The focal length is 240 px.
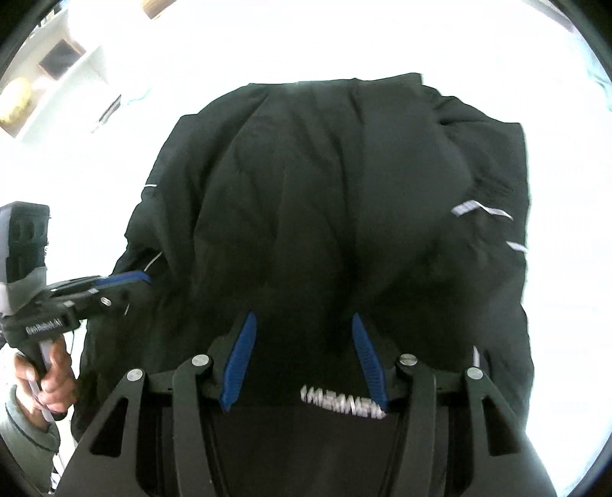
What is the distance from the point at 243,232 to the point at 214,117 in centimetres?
14.8

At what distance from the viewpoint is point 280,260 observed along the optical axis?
16.3 centimetres

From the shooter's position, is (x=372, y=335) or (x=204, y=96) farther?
(x=204, y=96)

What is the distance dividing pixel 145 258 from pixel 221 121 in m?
0.161

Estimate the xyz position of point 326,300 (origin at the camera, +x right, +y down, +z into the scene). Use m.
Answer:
(0.014, 0.029, 0.153)

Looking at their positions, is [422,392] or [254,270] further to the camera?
[254,270]

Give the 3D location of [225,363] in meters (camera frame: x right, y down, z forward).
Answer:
(-0.029, 0.039, 0.076)

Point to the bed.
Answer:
[565, 287]

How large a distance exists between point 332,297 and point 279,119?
0.160m

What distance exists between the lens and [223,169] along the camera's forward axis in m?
0.180

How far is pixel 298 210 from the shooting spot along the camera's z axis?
16.2 centimetres

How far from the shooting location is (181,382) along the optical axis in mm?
63

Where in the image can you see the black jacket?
(344, 213)

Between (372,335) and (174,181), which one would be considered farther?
(174,181)

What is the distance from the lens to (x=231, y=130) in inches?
8.05

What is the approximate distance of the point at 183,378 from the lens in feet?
0.212

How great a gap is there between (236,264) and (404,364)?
131mm

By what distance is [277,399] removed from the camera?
0.450 ft

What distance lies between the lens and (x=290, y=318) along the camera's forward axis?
0.157 meters
